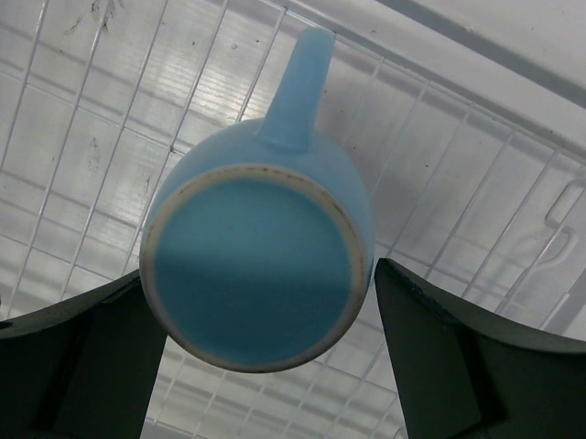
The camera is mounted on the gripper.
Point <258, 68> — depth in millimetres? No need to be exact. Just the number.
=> 218
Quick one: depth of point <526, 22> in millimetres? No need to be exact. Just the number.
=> 210
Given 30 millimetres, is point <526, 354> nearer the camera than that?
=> No
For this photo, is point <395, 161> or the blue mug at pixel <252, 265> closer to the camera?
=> blue mug at pixel <252, 265>
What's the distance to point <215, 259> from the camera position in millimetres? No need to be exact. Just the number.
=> 91
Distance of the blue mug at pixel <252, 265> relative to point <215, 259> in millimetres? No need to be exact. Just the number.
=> 9
